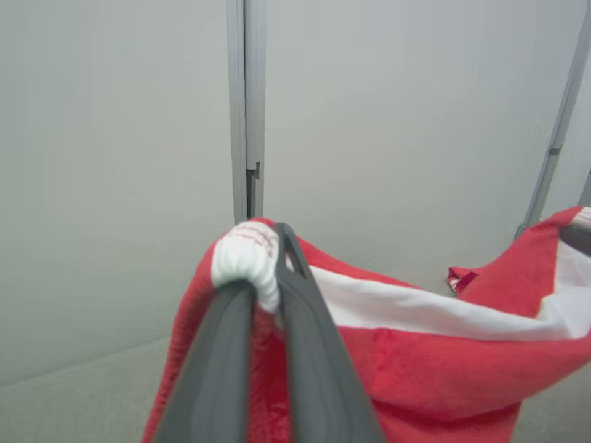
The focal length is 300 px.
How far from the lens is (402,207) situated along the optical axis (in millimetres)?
834

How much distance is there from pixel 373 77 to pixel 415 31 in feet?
0.467

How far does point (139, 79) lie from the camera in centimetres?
45.5

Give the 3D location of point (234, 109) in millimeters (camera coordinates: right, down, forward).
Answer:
(-111, -207, 541)

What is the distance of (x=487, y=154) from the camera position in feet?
3.038

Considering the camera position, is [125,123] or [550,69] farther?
[550,69]

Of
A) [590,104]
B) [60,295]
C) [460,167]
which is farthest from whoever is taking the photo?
[590,104]

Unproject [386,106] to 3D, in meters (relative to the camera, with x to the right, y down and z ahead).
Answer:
(0.209, -0.264, 0.695)

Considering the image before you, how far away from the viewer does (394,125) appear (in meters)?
0.725

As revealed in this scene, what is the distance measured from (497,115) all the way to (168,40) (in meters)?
0.892

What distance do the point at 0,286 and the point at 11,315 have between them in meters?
0.060

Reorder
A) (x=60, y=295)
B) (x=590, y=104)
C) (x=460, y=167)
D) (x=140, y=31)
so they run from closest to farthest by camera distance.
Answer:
(x=140, y=31) → (x=60, y=295) → (x=460, y=167) → (x=590, y=104)

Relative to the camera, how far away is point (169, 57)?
1.523 ft

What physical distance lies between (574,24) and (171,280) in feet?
4.444

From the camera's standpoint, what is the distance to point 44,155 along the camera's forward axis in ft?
1.419

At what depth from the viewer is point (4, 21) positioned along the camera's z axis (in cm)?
35.5

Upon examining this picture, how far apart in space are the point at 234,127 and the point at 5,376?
0.633 meters

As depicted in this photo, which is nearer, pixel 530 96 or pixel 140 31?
pixel 140 31

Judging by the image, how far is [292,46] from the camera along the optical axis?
54.9cm

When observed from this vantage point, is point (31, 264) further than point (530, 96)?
No

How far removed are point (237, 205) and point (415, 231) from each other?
545 millimetres

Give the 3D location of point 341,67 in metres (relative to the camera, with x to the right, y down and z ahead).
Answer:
(0.095, -0.315, 0.611)

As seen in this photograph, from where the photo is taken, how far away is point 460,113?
0.812m
